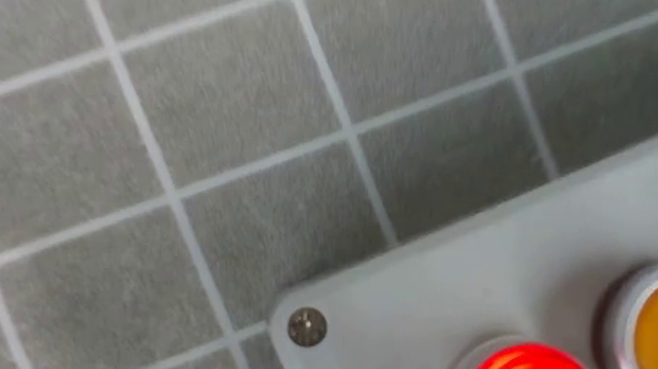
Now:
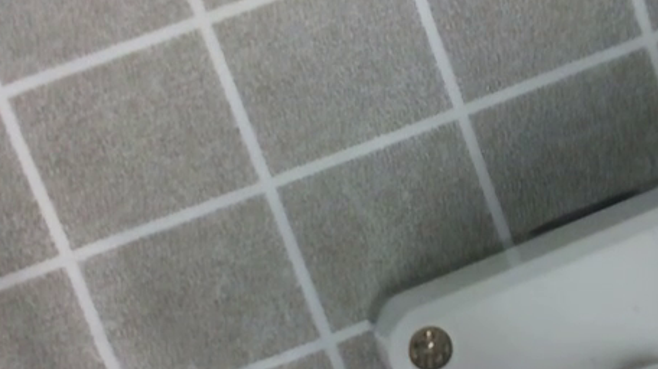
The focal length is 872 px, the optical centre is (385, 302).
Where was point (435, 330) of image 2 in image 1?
[311, 311]
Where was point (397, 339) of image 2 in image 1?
[277, 320]
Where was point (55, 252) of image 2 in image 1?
out of view
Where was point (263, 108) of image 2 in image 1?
[168, 128]
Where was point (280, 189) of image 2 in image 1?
[184, 201]
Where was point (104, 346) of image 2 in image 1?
[17, 347]
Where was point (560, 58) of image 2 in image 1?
[437, 86]
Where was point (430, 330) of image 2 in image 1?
[307, 311]
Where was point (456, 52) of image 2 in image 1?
[344, 80]
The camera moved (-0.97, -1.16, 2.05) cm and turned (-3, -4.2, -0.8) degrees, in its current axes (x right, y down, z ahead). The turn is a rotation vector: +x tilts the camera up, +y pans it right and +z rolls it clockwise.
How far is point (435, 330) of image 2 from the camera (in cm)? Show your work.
Match in image 1: (311, 311)
Lens distortion: small
Corrected for the turn = (311, 311) rotated by (3, 4.2, 0.8) degrees = (375, 265)
Parallax in y = 265 - 330 = -65 px
Pixels from centre = 265 - 302 = -37 px
Depth = (focal length · move down - pixels from centre · move ahead) / parallax = (872 · (-1.16) - (-37) · 2.05) / (-65) = (-1011.52 - (-75.85)) / (-65) = -935.67 / (-65) = 14.4 cm
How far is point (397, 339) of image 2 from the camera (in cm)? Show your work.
Match in image 1: (277, 320)
Lens distortion: small
Corrected for the turn = (277, 320) rotated by (3, 4.2, 0.8) degrees = (341, 273)
Parallax in y = 273 - 339 = -66 px
Pixels from centre = 273 - 302 = -29 px
Depth = (focal length · move down - pixels from centre · move ahead) / parallax = (872 · (-1.16) - (-29) · 2.05) / (-66) = (-1011.52 - (-59.45)) / (-66) = -952.07 / (-66) = 14.4 cm
